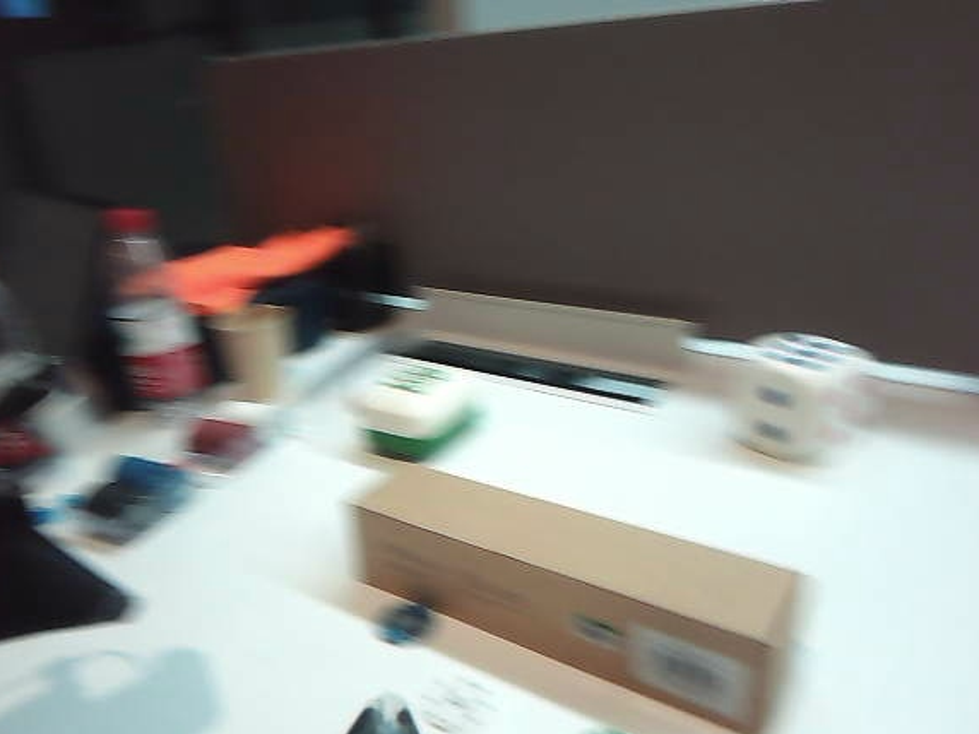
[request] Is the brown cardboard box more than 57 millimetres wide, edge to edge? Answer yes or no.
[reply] yes
